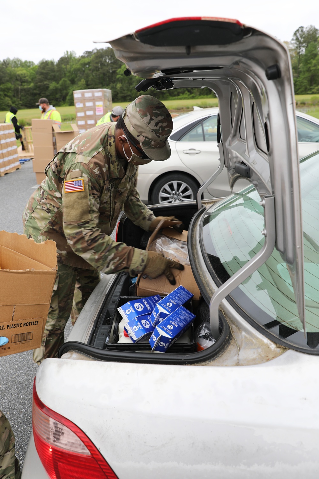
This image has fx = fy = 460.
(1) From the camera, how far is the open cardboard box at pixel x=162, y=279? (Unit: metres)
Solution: 2.020 metres.
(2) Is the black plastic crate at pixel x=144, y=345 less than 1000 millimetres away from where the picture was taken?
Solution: No.
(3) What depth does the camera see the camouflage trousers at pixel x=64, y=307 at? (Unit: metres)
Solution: 2.369 metres.
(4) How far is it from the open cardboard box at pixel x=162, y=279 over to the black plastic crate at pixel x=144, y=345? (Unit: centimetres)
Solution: 40.6 centimetres.
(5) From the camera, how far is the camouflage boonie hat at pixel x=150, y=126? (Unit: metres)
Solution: 1.922 metres.
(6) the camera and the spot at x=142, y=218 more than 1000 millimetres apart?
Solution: Yes.
